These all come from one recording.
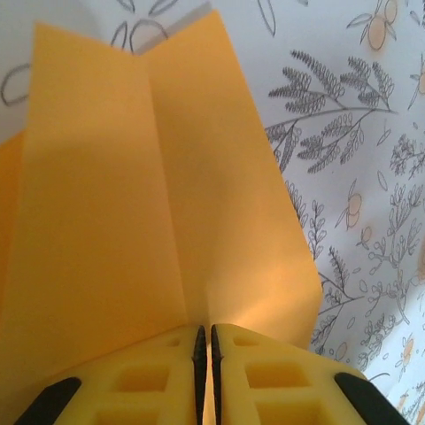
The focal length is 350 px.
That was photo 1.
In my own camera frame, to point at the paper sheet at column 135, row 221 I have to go up.
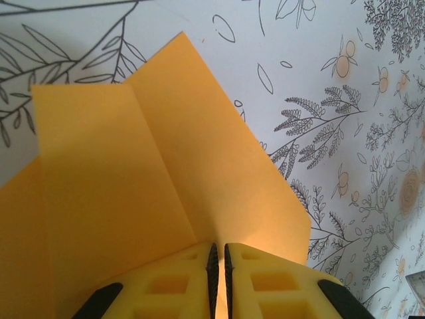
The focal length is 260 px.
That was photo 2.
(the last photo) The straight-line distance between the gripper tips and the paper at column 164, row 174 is 37 mm.
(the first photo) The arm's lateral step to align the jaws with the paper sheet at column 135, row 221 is 15 mm to the left.
